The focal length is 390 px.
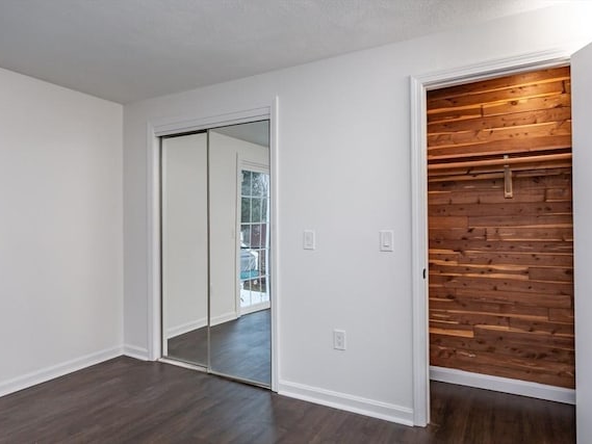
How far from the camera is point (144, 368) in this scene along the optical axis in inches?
133

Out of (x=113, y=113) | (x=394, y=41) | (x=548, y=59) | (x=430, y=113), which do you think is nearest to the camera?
(x=548, y=59)

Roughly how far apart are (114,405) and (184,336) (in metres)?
1.01

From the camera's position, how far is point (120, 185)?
3782mm

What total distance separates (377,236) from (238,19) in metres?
1.50

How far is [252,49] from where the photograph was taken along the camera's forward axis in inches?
100.0

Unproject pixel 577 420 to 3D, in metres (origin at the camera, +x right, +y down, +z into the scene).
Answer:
(1.47, 1.03, 2.02)

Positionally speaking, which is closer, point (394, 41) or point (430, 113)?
point (394, 41)

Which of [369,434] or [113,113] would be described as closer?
[369,434]

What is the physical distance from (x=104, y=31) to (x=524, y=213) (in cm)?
299

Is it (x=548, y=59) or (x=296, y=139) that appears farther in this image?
(x=296, y=139)

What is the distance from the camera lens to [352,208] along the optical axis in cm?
261

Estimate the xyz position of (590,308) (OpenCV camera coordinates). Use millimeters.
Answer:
(1434, 420, 1893)

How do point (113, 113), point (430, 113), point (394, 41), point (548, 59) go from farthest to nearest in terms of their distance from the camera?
1. point (113, 113)
2. point (430, 113)
3. point (394, 41)
4. point (548, 59)

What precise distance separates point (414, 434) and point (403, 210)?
1.32 metres

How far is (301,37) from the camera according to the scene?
7.80 ft

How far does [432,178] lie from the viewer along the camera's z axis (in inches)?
122

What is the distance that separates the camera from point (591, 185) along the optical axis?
6.14 ft

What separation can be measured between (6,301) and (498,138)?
380 centimetres

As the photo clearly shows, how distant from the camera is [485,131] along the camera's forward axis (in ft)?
9.60

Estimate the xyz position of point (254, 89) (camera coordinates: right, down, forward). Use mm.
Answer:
(-316, -1005, 3007)

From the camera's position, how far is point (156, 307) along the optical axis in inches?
142

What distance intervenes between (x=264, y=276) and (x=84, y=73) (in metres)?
2.04
